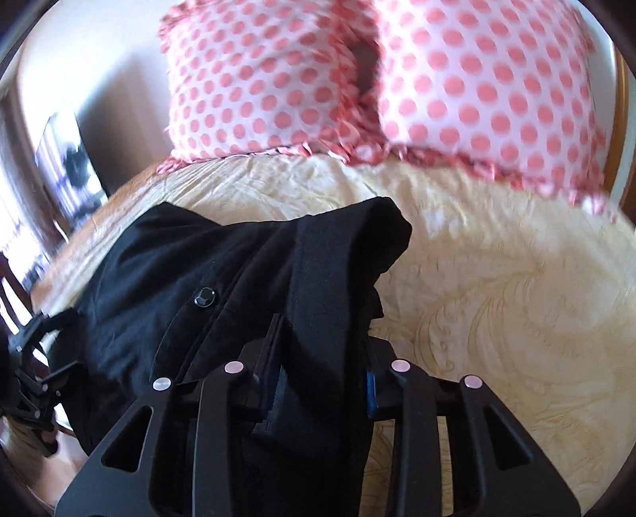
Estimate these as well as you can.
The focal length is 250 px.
Q1. Camera-to-pants seen at (x=326, y=278) range? (in cm)
A1. 12.5 centimeters

Q2. Give me the depth of the black button seen at (x=203, y=296). (in cm)
A2. 14.5 centimeters

Q3. Which is farther out, point (x=170, y=320) or point (x=130, y=197)?
A3. point (x=130, y=197)

Q4. From the camera, how far is point (x=299, y=128)? (in cm)
A4. 35.0 centimeters

Q5. Could you check which is nearer to the camera, point (x=399, y=335) or point (x=218, y=159)?
A5. point (x=399, y=335)

Q6. What depth would a depth sensor at the camera report for point (x=455, y=187)? (in cm)
A6. 25.2 centimeters

Q7. How far would I have to move to get from the black button seen at (x=203, y=296) to the pants seen at (x=326, y=278) in a straight line? (in cm)
A7. 8.1 centimeters

